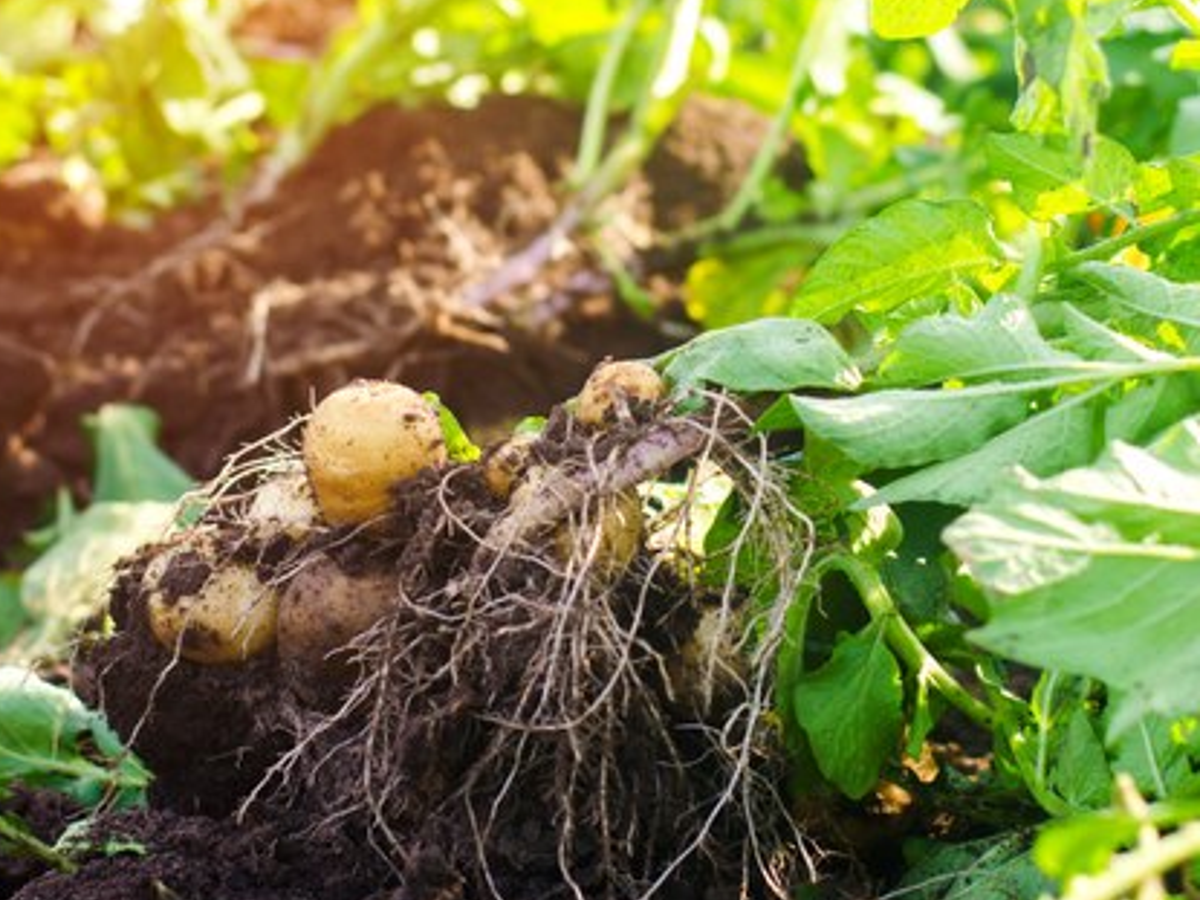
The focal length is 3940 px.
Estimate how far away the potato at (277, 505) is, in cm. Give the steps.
Endpoints: (245, 516), (317, 516)
Actual size: about 2.1 cm
Apparent size = 317 - 245 = 72 px
Distance = focal length * actual size / apparent size = 3940 * 2.1 / 72 = 114.9 cm
